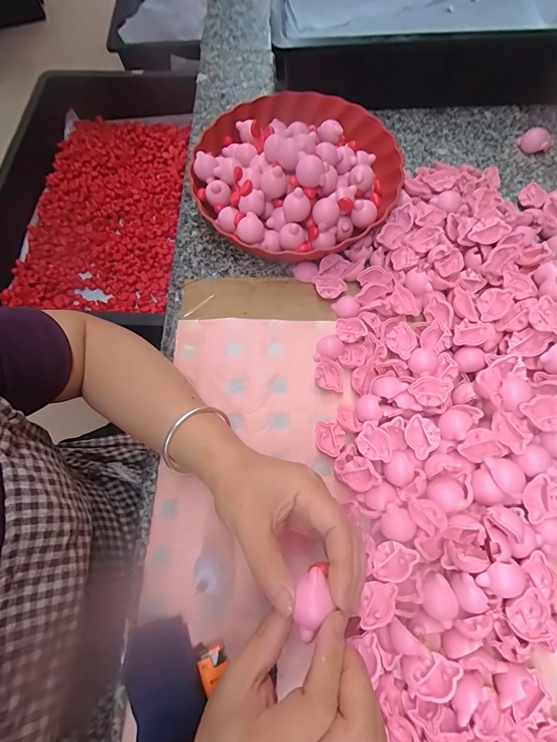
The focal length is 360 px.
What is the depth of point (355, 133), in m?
0.387
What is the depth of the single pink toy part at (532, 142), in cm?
47.5
